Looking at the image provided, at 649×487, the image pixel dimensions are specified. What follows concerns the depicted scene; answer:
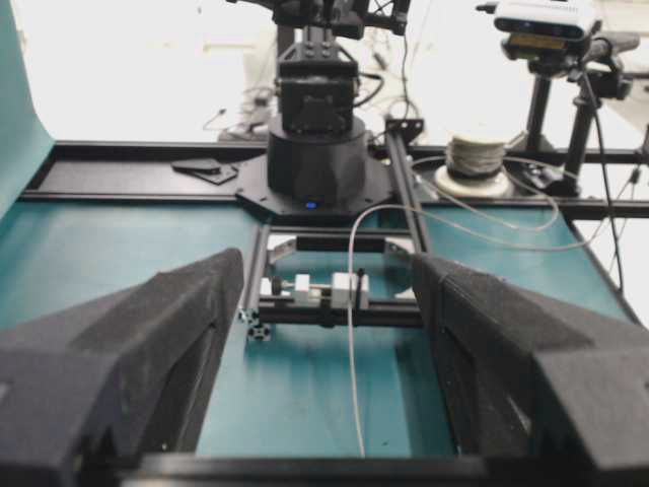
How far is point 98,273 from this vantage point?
26.34 inches

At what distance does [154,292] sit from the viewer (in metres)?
0.122

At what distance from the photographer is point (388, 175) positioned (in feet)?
2.737

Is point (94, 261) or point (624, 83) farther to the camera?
point (624, 83)

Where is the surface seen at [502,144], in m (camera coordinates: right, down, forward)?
(0.242, -0.121, 0.826)

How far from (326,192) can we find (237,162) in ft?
0.706

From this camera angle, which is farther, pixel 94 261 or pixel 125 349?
pixel 94 261

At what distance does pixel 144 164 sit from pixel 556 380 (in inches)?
34.18

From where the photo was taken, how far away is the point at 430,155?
36.93 inches

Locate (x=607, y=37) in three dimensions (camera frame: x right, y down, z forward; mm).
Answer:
(344, -236, 750)

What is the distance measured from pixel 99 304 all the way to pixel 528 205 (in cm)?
76.7

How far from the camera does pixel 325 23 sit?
72.1cm

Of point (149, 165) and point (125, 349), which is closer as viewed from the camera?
point (125, 349)

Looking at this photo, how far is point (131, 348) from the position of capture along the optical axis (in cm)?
9.3

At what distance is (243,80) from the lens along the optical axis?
1298mm

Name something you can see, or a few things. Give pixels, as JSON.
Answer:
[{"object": "wire", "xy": [350, 344]}]

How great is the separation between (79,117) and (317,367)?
748 mm

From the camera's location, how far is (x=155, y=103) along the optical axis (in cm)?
117.1
